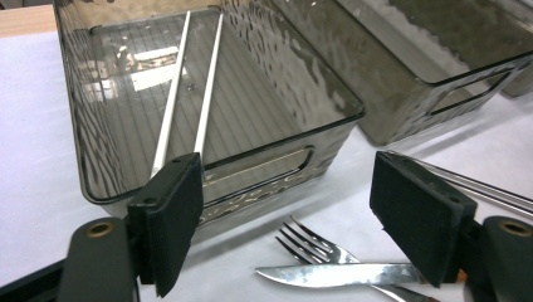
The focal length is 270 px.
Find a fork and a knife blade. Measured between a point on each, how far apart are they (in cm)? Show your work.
Fork: at (318, 251), depth ≈ 18.3 cm
Knife blade: at (317, 276), depth ≈ 17.2 cm
Gap in the image plane ≈ 1.2 cm
Depth gap = 18.3 − 17.2 = 1.1 cm
Distance = √(gap in the image plane² + depth gap²) = √(1.2² + 1.1²) = 1.6 cm
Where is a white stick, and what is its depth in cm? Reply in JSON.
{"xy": [171, 100], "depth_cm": 24.5}
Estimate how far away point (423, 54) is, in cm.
32.5
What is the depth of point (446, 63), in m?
0.306
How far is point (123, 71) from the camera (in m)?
0.263
